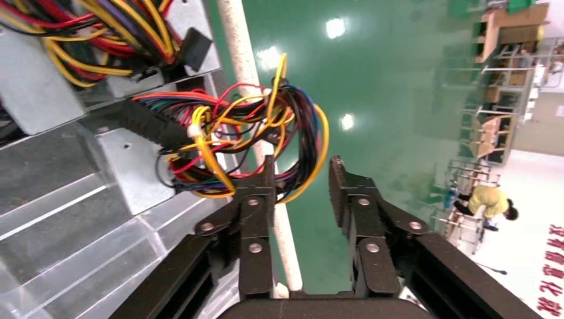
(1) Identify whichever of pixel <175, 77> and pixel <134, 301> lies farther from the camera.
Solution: Pixel <175, 77>.
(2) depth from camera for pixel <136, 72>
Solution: 0.170 m.
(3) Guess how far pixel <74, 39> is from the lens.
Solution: 0.139 m.
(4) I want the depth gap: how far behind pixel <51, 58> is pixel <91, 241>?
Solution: 0.160 m.
